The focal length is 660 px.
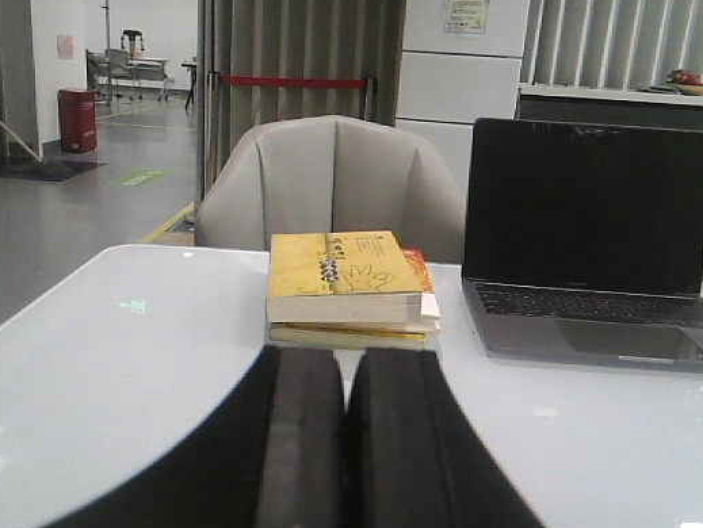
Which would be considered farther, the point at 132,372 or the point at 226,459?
the point at 132,372

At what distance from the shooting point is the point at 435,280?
0.858 meters

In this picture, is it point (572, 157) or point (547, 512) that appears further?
point (572, 157)

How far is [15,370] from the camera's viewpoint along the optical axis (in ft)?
1.861

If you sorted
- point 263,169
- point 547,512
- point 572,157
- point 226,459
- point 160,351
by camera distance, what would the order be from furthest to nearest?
1. point 263,169
2. point 572,157
3. point 160,351
4. point 547,512
5. point 226,459

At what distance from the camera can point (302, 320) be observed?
1.997 ft

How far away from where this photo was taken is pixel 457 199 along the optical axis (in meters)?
1.149

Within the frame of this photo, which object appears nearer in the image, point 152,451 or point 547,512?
point 547,512

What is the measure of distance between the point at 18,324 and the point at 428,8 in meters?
2.837

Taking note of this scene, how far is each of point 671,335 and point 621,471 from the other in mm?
278

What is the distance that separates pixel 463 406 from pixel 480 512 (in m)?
0.494

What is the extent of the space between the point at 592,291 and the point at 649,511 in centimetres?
41.8

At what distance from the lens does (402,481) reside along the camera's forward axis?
0.080m

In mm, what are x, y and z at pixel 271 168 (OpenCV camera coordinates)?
(-140, -168, 1162)

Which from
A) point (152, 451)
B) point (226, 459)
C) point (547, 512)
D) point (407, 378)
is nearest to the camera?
point (226, 459)

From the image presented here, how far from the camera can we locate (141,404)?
52.8 cm

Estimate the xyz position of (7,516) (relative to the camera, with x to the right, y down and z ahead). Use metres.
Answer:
(-0.203, 0.148, 0.398)

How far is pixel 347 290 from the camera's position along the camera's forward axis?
616 millimetres

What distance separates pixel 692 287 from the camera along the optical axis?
2.759 feet

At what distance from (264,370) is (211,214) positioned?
3.291ft

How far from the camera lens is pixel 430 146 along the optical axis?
123.4cm

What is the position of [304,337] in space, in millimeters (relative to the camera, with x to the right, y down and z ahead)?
(-46, 72, 647)

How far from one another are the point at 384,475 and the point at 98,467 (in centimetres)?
41.9
